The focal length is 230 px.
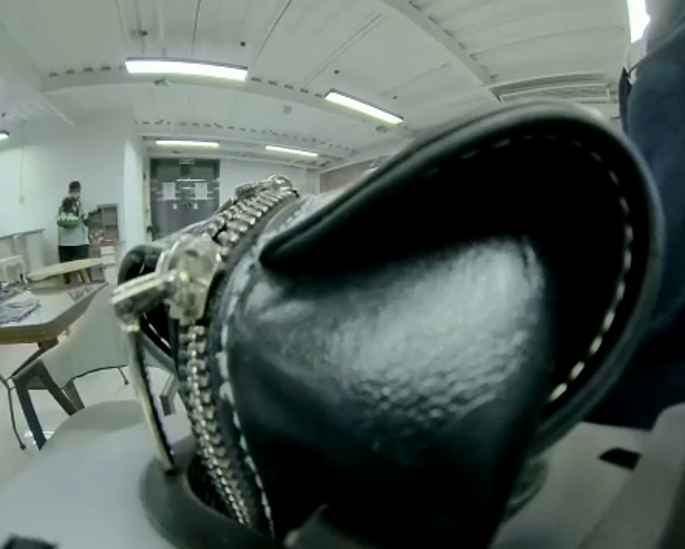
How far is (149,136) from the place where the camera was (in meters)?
3.707

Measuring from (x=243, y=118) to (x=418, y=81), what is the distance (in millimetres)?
3194

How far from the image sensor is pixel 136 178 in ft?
11.893

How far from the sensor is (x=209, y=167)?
550.4 centimetres

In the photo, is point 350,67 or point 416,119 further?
point 416,119

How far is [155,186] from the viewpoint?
492.5cm

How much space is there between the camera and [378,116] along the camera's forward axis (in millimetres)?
3043

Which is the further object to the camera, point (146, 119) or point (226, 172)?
point (226, 172)

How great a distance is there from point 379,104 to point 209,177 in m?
4.762

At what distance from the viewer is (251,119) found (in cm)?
392.2

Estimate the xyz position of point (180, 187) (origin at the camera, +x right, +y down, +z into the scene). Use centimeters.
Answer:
(-428.8, -234.1, 526.0)

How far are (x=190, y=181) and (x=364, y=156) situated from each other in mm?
4584

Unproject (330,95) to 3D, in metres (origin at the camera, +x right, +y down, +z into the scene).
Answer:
(-0.143, -2.226, 2.495)

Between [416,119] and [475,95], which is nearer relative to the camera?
[475,95]

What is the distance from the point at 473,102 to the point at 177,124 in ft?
17.536

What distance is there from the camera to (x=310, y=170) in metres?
6.726

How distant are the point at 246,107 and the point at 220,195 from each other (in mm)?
2950

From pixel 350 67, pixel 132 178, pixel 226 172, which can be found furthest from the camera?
pixel 226 172

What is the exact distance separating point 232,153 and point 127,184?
9.745 ft

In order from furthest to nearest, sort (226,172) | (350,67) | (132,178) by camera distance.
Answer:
(226,172)
(132,178)
(350,67)

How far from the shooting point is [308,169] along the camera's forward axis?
6.703 meters

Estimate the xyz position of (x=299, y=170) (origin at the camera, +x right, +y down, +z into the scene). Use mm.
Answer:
(-1277, -3103, 6590)

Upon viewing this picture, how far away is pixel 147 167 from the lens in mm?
4625
